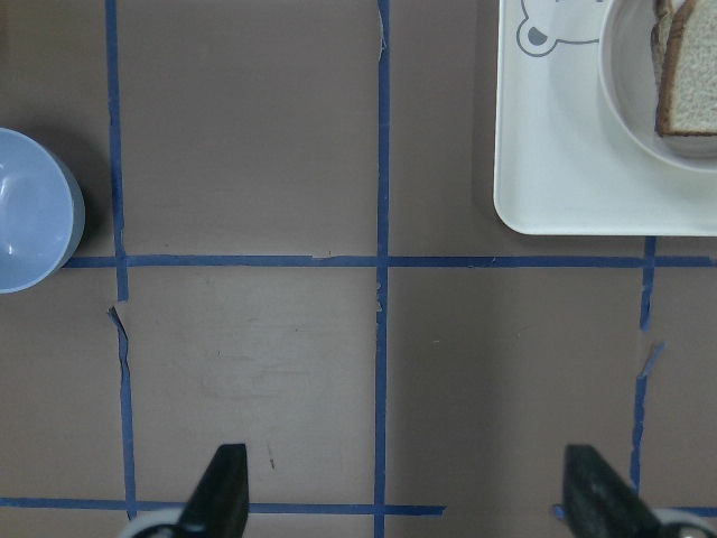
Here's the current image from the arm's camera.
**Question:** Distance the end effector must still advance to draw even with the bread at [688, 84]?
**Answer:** 28.3 centimetres

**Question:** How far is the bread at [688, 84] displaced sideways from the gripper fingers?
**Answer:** 25.0 centimetres right

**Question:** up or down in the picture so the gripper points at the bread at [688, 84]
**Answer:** Up

